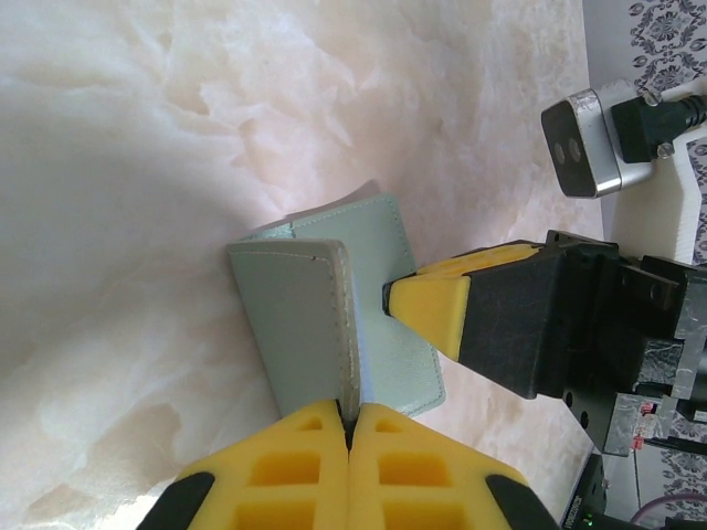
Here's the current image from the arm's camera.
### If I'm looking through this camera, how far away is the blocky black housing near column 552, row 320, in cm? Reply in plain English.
The estimated depth of the blocky black housing near column 552, row 320 from the camera is 16.6 centimetres.

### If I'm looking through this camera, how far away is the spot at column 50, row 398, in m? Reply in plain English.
The distance between the lens and the spot at column 50, row 398 is 0.106 metres.

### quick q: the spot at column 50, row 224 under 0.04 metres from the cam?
no

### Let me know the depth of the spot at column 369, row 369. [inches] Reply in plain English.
Measured from the camera, the spot at column 369, row 369 is 7.6 inches away.

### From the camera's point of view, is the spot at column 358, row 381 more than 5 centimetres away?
yes

